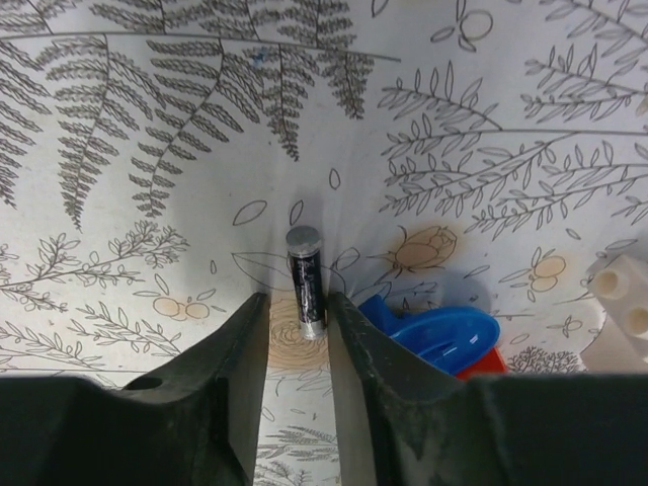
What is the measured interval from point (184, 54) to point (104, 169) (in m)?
0.039

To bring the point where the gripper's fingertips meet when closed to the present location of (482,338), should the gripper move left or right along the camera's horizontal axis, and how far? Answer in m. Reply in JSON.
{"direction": "right", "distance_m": 0.063}

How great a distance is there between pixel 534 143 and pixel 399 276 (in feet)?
0.183

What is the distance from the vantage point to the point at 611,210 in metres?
0.135

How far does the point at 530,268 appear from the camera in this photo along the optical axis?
0.149 metres

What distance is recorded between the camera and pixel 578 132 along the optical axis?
118mm

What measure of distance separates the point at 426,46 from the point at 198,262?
88 mm

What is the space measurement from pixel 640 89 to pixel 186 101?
111 millimetres

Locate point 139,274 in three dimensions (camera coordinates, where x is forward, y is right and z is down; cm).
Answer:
(13.7, -6.0, 1.0)

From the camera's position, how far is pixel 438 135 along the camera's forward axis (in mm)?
115

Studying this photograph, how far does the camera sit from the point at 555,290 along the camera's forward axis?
15.7 centimetres

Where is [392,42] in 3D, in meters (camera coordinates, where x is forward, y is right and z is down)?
(0.099, 0.015, -0.045)

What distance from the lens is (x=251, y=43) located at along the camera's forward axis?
97 millimetres

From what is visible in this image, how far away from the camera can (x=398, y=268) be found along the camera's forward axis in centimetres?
14.4

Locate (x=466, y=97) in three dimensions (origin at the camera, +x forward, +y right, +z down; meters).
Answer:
(0.109, 0.035, -0.036)

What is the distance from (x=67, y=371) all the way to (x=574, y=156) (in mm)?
190

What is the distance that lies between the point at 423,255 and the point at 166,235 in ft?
0.262

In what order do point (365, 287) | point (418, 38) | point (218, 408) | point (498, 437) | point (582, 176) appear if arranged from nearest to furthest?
point (498, 437) < point (218, 408) < point (418, 38) < point (582, 176) < point (365, 287)

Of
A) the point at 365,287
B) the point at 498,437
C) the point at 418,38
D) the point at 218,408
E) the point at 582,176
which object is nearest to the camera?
the point at 498,437

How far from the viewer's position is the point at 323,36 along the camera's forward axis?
9.7cm

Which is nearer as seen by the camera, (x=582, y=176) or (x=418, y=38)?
(x=418, y=38)

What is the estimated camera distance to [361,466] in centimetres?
7.0

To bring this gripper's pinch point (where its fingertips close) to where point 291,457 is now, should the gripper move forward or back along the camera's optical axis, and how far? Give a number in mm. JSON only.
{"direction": "forward", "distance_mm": 75}

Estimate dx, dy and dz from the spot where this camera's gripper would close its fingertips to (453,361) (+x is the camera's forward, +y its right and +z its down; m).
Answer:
(0.008, 0.055, 0.022)

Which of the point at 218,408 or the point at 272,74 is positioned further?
the point at 272,74

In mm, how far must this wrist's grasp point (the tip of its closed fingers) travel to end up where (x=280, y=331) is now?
18

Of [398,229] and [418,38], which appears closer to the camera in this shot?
[418,38]
